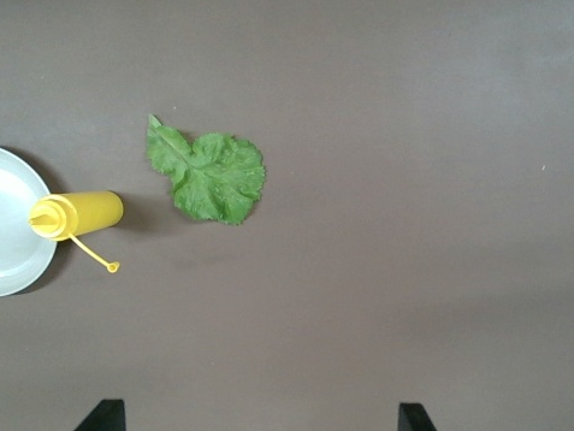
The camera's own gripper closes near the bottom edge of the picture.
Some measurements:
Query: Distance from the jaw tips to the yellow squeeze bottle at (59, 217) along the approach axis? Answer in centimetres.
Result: Approx. 30.6 centimetres
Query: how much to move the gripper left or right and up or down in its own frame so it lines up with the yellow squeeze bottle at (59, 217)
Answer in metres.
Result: 0.222 metres to the left and 0.051 metres up
